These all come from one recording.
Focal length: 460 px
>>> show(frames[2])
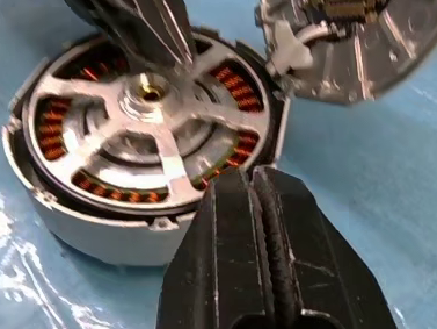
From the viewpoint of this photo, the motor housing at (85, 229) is 13 cm away.
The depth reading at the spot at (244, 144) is 15 cm.
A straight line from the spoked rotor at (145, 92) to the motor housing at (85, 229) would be 5 cm long.
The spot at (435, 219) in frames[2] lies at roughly 18 cm from the camera.
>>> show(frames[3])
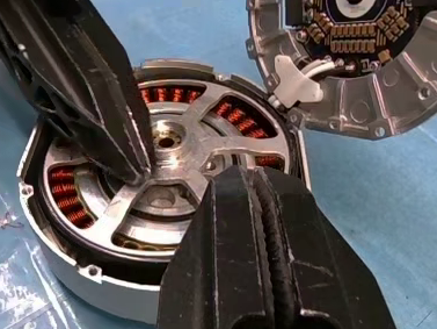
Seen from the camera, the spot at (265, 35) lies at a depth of 16 cm.
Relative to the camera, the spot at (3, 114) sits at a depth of 20 cm.
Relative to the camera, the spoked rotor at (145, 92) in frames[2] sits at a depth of 15 cm.
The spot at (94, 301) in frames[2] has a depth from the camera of 15 cm.
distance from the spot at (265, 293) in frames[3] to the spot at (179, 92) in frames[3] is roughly 12 cm
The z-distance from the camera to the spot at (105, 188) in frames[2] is 13 cm.
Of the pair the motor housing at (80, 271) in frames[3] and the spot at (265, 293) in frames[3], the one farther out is the motor housing at (80, 271) in frames[3].
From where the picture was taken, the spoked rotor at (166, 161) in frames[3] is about 14 cm away.
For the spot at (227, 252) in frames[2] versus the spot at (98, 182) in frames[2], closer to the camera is the spot at (227, 252) in frames[2].
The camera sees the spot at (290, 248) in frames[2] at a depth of 7 cm.
